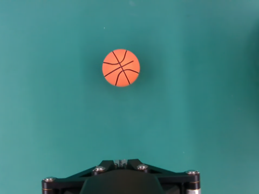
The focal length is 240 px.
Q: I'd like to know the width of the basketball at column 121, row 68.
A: 6.0 cm
